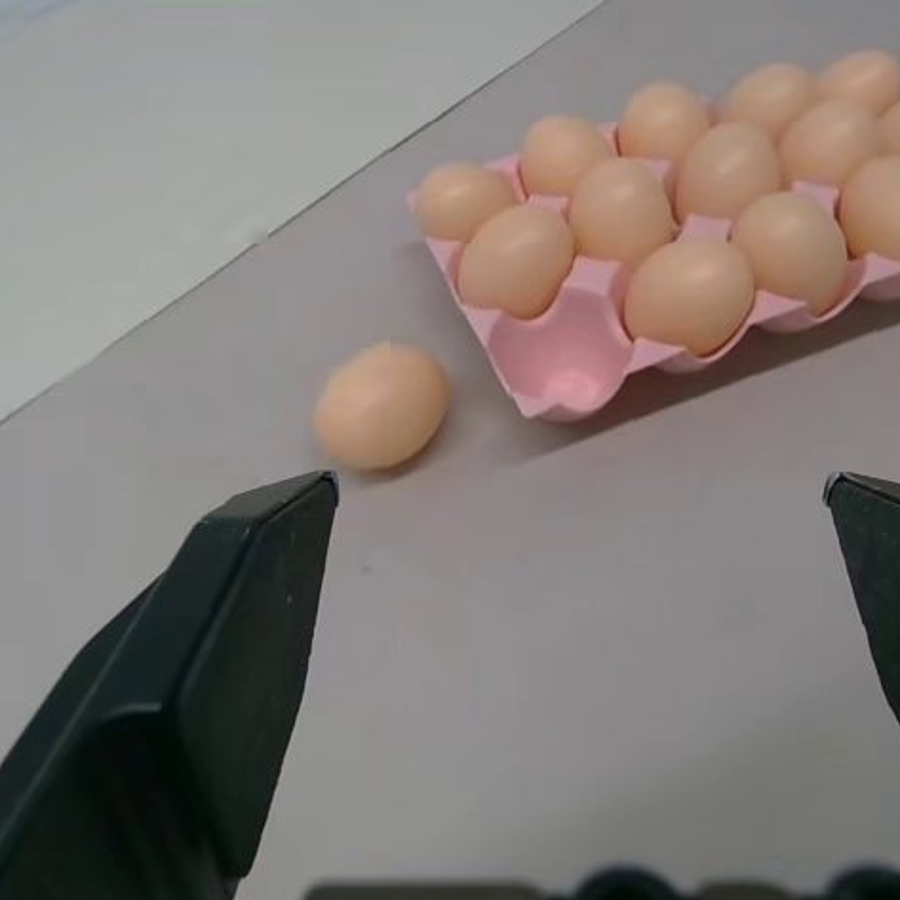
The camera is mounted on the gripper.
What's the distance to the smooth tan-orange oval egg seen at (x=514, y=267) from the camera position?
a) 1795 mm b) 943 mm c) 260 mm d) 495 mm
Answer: c) 260 mm
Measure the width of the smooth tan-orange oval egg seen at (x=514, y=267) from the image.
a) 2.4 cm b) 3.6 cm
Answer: b) 3.6 cm
